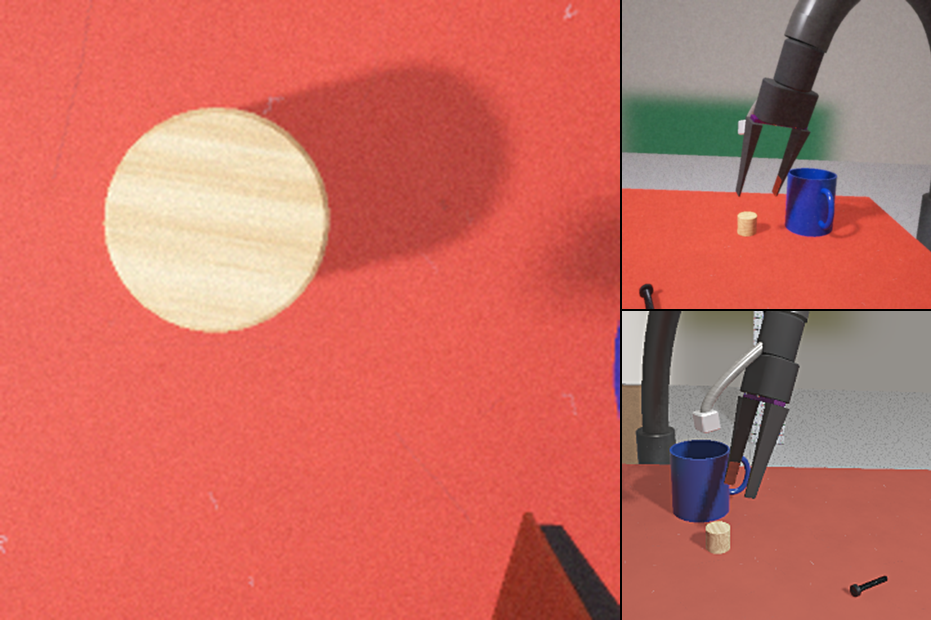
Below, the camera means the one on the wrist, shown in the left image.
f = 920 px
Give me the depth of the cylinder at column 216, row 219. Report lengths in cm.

about 13.7 centimeters

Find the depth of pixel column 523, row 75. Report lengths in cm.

about 17.0 centimeters

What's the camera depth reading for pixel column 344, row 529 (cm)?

about 18.2 centimeters

